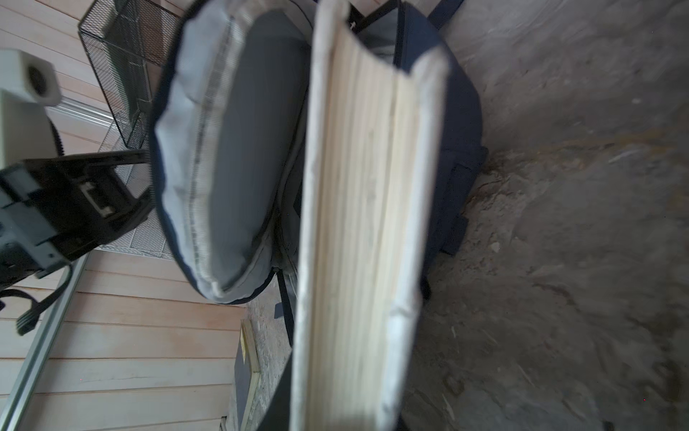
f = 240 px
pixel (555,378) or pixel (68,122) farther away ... pixel (68,122)
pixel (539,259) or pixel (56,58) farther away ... pixel (56,58)
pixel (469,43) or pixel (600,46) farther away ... pixel (469,43)
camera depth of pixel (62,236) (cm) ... 16.9
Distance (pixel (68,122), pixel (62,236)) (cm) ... 71.9
